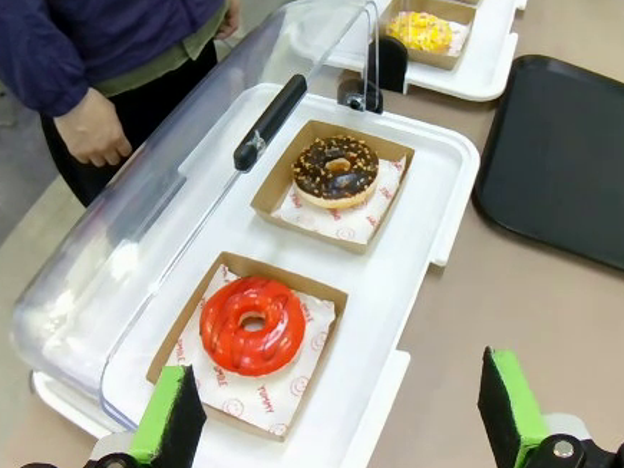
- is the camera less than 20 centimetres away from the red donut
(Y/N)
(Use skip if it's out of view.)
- N
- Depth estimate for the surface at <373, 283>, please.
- 49.4 centimetres
